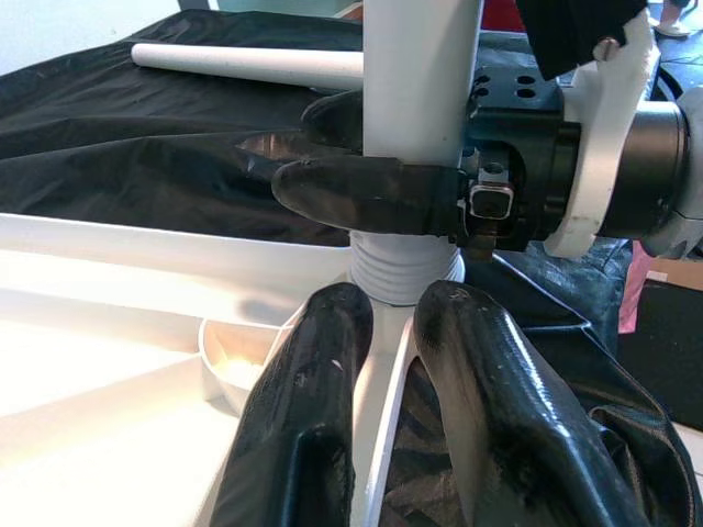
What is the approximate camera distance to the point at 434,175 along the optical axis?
0.151 m

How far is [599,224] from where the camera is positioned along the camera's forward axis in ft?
0.480

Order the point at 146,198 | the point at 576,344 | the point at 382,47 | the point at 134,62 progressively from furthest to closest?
1. the point at 134,62
2. the point at 146,198
3. the point at 576,344
4. the point at 382,47

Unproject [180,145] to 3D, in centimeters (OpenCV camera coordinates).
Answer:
(-13.0, -8.6, 32.7)

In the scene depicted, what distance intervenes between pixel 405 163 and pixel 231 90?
339mm

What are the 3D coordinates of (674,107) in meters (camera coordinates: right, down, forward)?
(0.105, -0.051, 0.146)

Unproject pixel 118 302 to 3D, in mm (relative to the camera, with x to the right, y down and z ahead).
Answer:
(-126, 21, 233)

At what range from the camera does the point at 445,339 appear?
0.084 metres

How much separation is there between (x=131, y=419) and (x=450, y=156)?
17.0 cm

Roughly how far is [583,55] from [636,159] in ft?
0.155

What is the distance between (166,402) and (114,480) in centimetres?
3.4

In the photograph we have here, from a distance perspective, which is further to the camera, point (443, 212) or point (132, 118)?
point (132, 118)

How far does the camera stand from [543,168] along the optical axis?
0.145m

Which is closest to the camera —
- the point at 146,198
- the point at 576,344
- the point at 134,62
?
the point at 576,344

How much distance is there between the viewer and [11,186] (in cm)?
31.6

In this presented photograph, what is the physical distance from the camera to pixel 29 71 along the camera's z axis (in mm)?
461

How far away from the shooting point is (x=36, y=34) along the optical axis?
0.522 meters

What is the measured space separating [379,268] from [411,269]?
0.55 inches

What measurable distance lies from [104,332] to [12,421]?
2.00 inches

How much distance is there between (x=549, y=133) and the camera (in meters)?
0.142

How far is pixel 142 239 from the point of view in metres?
0.246

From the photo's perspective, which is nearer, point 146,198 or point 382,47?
point 382,47

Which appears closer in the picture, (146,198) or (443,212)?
(443,212)
